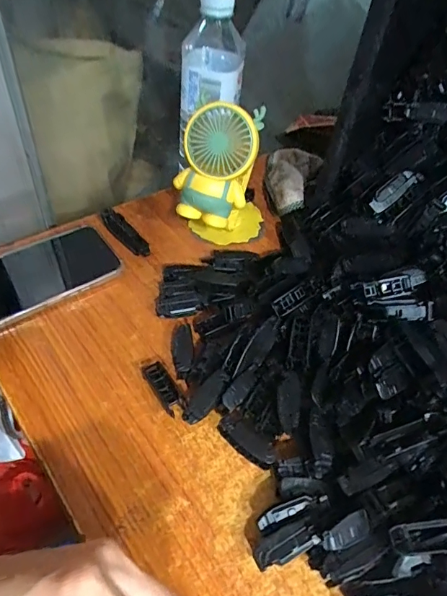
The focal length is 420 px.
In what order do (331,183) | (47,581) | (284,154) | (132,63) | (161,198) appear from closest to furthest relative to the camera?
(47,581), (331,183), (161,198), (284,154), (132,63)

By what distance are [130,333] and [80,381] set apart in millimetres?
61

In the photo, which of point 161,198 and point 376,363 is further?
point 161,198

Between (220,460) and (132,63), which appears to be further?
(132,63)

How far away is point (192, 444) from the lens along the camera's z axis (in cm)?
32.4

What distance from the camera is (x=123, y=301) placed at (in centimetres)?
41.0

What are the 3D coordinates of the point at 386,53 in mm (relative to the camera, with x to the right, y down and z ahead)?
(138, -207, 359)

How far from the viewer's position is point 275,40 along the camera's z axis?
0.944 metres

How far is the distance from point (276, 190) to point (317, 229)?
0.342 ft

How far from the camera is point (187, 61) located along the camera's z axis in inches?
18.00

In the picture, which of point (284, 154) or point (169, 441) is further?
point (284, 154)

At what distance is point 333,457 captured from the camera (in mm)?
295

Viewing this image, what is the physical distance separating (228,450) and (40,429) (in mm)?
143

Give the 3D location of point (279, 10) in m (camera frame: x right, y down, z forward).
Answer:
(0.122, -0.625, 0.920)

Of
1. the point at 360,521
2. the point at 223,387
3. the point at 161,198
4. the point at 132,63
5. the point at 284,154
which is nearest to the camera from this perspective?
the point at 360,521

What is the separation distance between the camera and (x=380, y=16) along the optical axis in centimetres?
33.3

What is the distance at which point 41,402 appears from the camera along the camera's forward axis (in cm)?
33.0

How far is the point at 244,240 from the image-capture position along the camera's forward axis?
486 mm

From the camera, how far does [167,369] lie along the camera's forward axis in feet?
1.171

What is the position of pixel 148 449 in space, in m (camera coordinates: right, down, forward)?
(-0.056, 0.114, 0.317)

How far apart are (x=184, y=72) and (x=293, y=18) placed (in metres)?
0.574

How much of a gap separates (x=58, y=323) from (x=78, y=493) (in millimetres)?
153

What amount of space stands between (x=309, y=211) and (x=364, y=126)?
0.097 m
